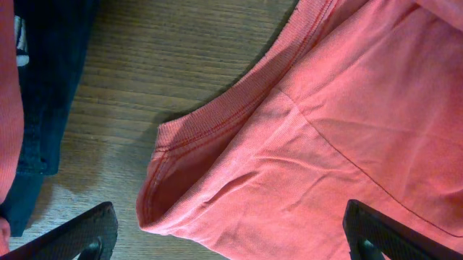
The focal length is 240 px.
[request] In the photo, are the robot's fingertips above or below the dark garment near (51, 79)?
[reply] below
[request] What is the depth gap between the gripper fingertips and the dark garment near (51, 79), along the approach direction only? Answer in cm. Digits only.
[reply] 4.7
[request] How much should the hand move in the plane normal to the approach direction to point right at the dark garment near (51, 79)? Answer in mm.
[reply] left: 91 / up: 43
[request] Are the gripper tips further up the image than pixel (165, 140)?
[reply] no
